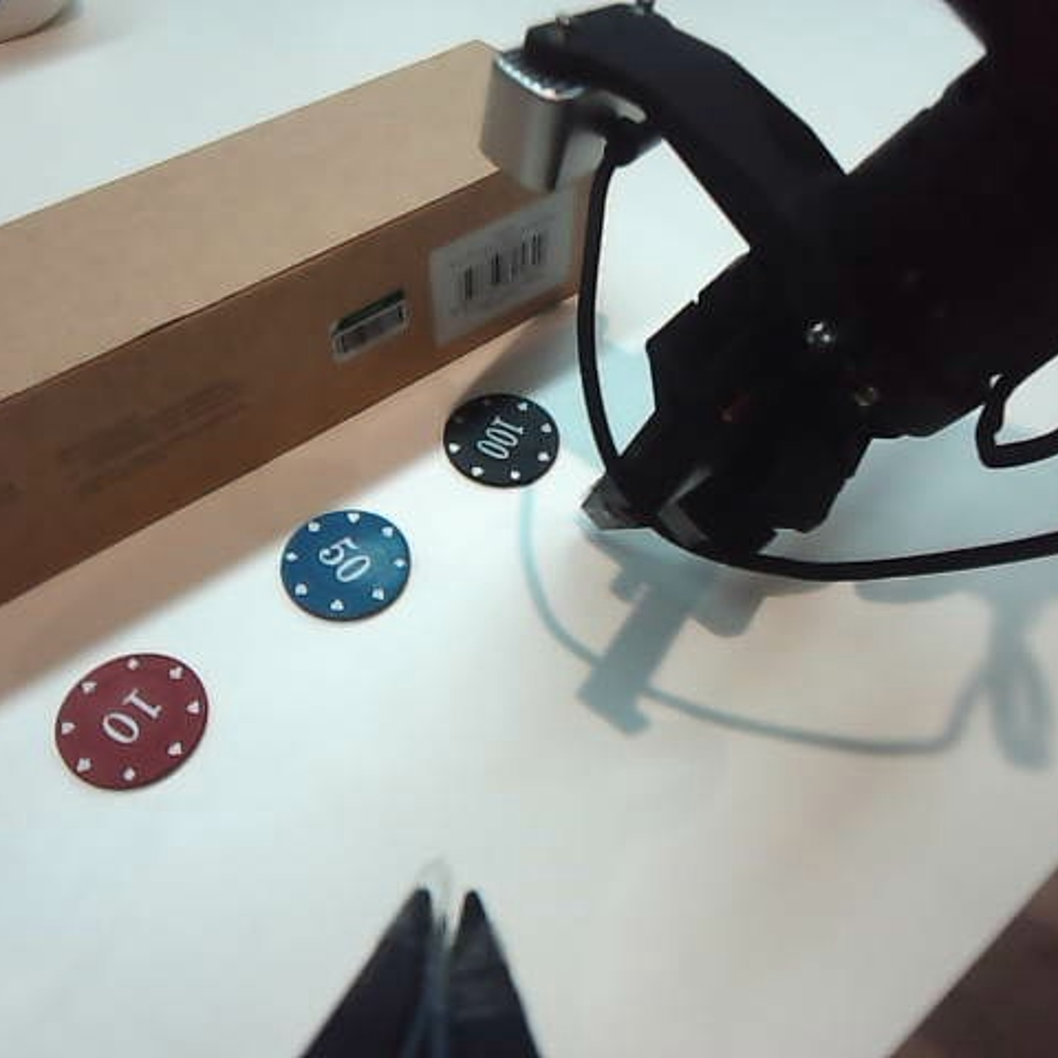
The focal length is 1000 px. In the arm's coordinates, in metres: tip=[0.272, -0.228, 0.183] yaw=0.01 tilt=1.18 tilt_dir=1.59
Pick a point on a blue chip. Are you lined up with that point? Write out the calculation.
Blue chip: at (347, 563)
Spot straight below the gripper: below the image
Offset right in the image ≈ -0.051 m
Offset up in the image ≈ 0.151 m
Image right, in the arm's axes = (cos(yaw), sin(yaw)) = (cos(0.01), sin(0.01)) = (1.000, 0.010)
Image up, in the arm's axes = (-sin(yaw), cos(yaw)) = (-0.010, 1.000)
Move = offset right · image right + offset up · image up = -0.051 · (1.000, 0.010) + 0.151 · (-0.010, 1.000) = (-0.053, 0.150) m
Target = tip + move = (0.272, -0.228) + (-0.053, 0.150) = (0.219, -0.078) m
Length of the move = √((-0.053)² + 0.150²) = 0.159 m
Lined up (within 0.02 m)? 0.159 ≥ 0.02, so no
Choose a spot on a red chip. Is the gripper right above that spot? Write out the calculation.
Red chip: at (131, 721)
Spot straight below the gripper: below the image
Offset right in the image ≈ -0.102 m
Offset up in the image ≈ 0.097 m
Image right, in the arm's axes = (cos(yaw), sin(yaw)) = (cos(0.01), sin(0.01)) = (1.000, 0.010)
Image up, in the arm's axes = (-sin(yaw), cos(yaw)) = (-0.010, 1.000)
Move = offset right · image right + offset up · image up = -0.102 · (1.000, 0.010) + 0.097 · (-0.010, 1.000) = (-0.103, 0.096) m
Target = tip + move = (0.272, -0.228) + (-0.103, 0.096) = (0.169, -0.132) m
Length of the move = √((-0.103)² + 0.096²) = 0.141 m
Lined up (within 0.02 m)? 0.141 ≥ 0.02, so no
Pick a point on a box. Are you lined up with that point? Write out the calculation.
Box: at (38, 386)
Spot straight below the gripper: below the image
Offset right in the image ≈ -0.118 m
Offset up in the image ≈ 0.152 m
Image right, in the arm's axes = (cos(yaw), sin(yaw)) = (cos(0.01), sin(0.01)) = (1.000, 0.010)
Image up, in the arm's axes = (-sin(yaw), cos(yaw)) = (-0.010, 1.000)
Move = offset right · image right + offset up · image up = -0.118 · (1.000, 0.010) + 0.152 · (-0.010, 1.000) = (-0.120, 0.151) m
Target = tip + move = (0.272, -0.228) + (-0.120, 0.151) = (0.152, -0.077) m
Length of the move = √((-0.120)² + 0.151²) = 0.193 m
Lined up (within 0.02 m)? 0.193 ≥ 0.02, so no
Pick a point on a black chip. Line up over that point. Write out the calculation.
Black chip: at (499, 439)
Spot straight below the gripper: below the image
Offset right in the image ≈ -0.008 m
Offset up in the image ≈ 0.202 m
Image right, in the arm's axes = (cos(yaw), sin(yaw)) = (cos(0.01), sin(0.01)) = (1.000, 0.010)
Image up, in the arm's axes = (-sin(yaw), cos(yaw)) = (-0.010, 1.000)
Move = offset right · image right + offset up · image up = -0.008 · (1.000, 0.010) + 0.202 · (-0.010, 1.000) = (-0.010, 0.202) m
Target = tip + move = (0.272, -0.228) + (-0.010, 0.202) = (0.262, -0.026) m
Length of the move = √((-0.010)² + 0.202²) = 0.202 m
Already lined up (within 0.02 m)? 0.202 ≥ 0.02, so no
